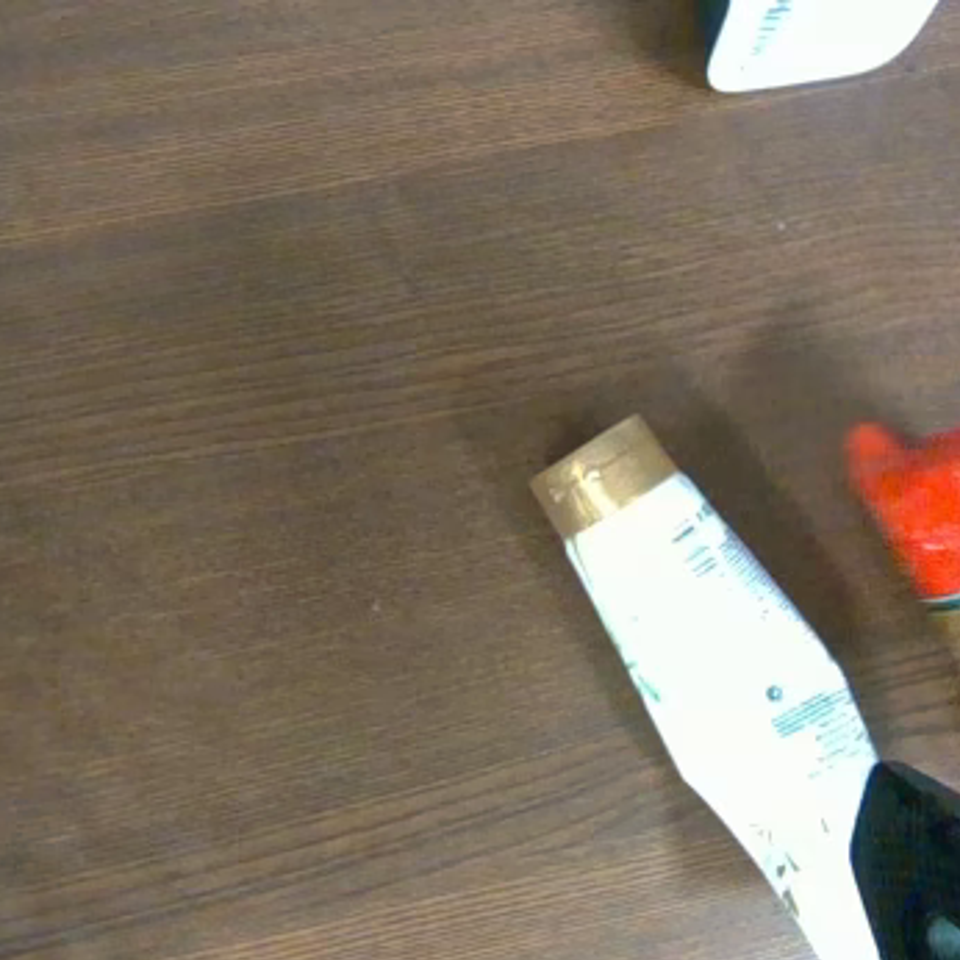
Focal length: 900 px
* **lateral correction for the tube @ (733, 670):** Right
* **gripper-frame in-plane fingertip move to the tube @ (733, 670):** 0.11 metres right, 0.11 metres down
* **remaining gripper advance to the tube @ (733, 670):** 0.18 metres
